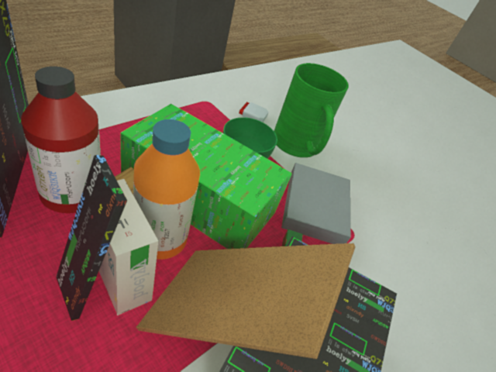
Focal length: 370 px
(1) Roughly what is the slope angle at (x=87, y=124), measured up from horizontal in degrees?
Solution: 56
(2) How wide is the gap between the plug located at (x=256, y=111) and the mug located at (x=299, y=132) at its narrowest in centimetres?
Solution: 2.2
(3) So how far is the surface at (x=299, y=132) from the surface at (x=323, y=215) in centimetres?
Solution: 13.5
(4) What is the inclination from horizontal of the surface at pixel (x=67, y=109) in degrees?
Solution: 56
